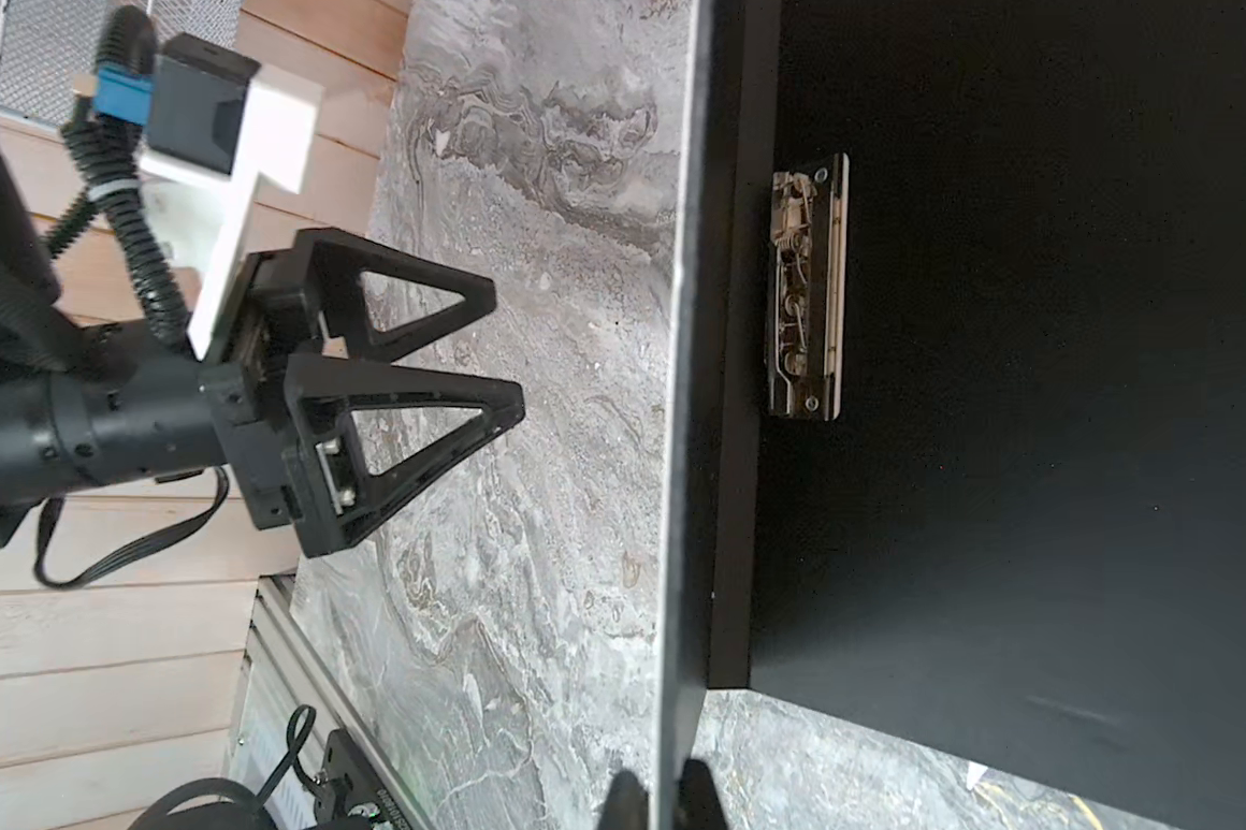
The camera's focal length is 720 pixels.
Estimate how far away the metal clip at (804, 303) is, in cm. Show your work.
True size ~ 9.4 cm
Edges: (800, 419), (810, 170)
Size in pixels = sqrt((810 - 800)**2 + (419 - 170)**2) = 249 px
Depth = focal length * true size / size in pixels = 720 * 9.4 / 249 = 27.2 cm
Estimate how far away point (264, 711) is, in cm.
64.2
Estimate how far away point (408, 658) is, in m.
0.487
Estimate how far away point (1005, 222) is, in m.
0.238
